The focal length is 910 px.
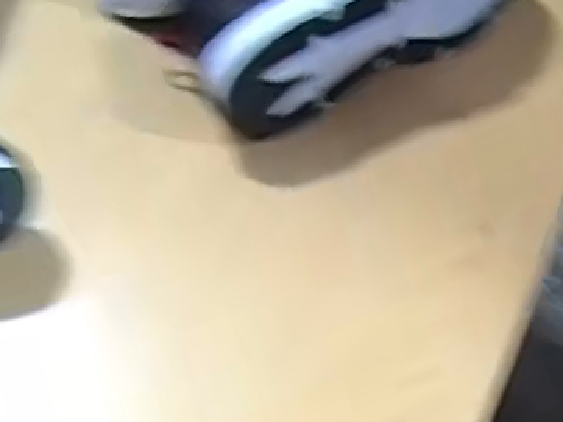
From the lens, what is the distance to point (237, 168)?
1.609 feet

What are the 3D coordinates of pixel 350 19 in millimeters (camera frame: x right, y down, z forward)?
(34, -96, 467)

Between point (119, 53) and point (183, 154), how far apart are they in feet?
0.238

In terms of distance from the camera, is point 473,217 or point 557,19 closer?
point 473,217

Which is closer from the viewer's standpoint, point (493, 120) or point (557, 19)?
point (493, 120)

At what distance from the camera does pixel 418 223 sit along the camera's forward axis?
467 mm

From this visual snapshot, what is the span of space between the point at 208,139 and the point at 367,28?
0.102 metres

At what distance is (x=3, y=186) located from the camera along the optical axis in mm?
409

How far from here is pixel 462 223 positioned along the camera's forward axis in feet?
1.527

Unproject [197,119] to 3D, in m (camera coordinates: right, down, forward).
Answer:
(-0.046, -0.050, 0.501)

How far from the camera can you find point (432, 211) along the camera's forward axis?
18.44 inches

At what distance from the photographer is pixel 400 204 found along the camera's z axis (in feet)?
1.544

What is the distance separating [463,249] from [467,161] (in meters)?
0.047

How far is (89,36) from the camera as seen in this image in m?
0.516

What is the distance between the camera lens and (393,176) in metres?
0.474

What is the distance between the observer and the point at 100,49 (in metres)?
0.513

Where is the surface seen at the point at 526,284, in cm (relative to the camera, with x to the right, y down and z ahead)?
(12.1, 3.7, 45.6)

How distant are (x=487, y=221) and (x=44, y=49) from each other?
0.260m

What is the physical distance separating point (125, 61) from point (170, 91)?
1.25 inches

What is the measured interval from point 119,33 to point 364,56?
139mm
